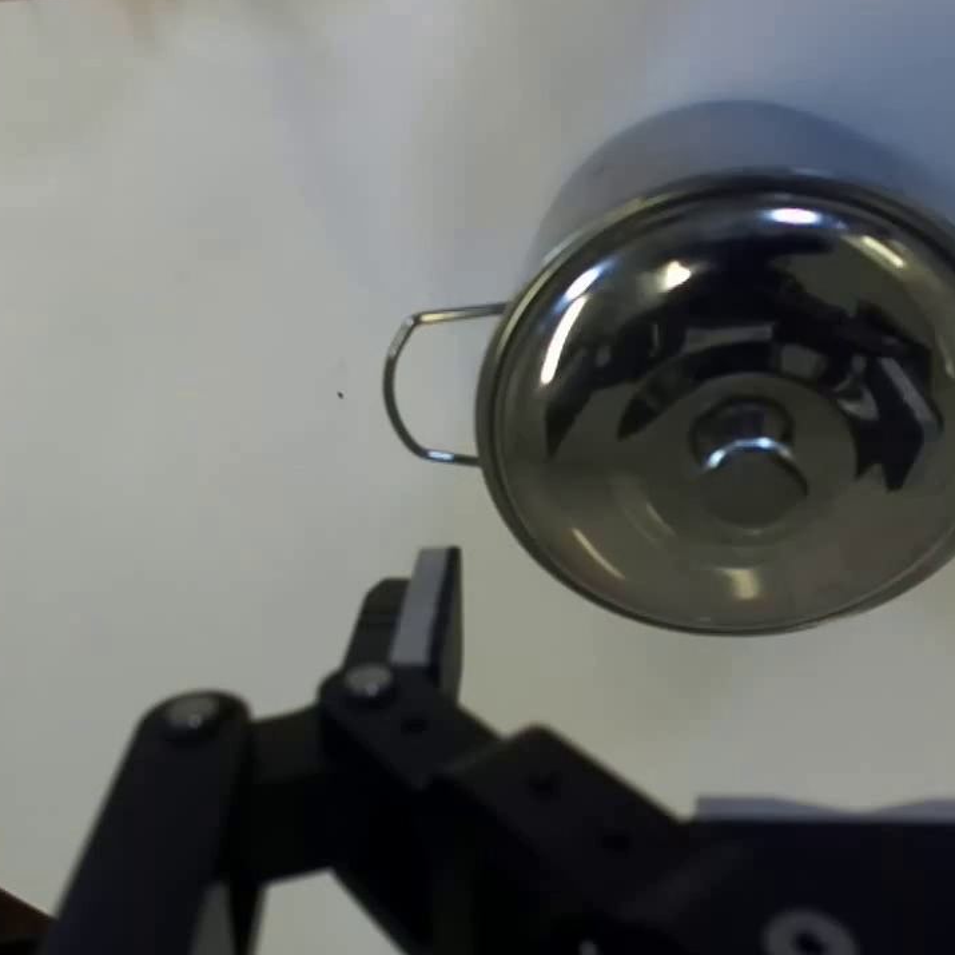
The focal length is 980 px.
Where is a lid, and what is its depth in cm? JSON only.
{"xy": [752, 569], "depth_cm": 17.6}
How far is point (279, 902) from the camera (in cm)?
38.8
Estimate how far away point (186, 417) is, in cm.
26.8
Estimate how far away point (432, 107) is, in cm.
21.8
